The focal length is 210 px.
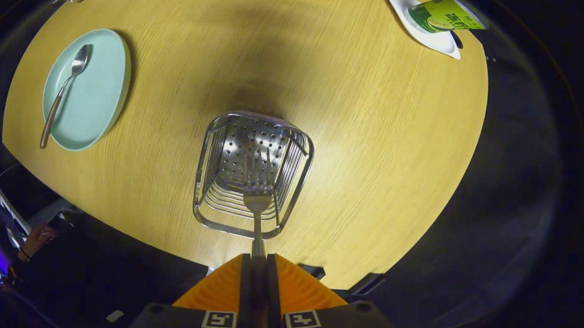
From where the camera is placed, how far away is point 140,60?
0.578ft

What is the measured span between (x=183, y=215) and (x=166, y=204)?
0.029 m

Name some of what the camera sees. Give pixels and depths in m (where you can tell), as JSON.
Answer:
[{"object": "spoon", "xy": [79, 63]}, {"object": "wire cutlery holder", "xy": [251, 172]}, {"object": "pale green plate", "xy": [90, 90]}, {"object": "green cup", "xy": [442, 14]}, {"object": "white saucer", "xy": [442, 41]}, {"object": "wooden table", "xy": [357, 131], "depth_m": 0.237}]

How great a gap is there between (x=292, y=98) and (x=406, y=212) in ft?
0.847

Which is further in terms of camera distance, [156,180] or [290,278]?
[156,180]

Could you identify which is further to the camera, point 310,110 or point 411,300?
point 411,300

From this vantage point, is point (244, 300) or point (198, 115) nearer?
point (244, 300)

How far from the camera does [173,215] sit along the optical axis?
248mm

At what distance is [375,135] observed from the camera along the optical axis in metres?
0.241

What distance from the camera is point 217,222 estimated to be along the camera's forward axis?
0.255m

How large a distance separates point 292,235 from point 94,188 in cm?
33.6

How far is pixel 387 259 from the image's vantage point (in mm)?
319

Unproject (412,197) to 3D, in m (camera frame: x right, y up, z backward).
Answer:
(0.190, -0.055, -0.278)

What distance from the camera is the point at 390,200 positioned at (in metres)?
0.274

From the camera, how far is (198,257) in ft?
0.906

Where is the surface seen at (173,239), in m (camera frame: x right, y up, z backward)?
(-0.182, -0.134, -0.262)

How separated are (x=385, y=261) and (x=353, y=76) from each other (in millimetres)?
355

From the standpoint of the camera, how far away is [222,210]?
0.243 meters
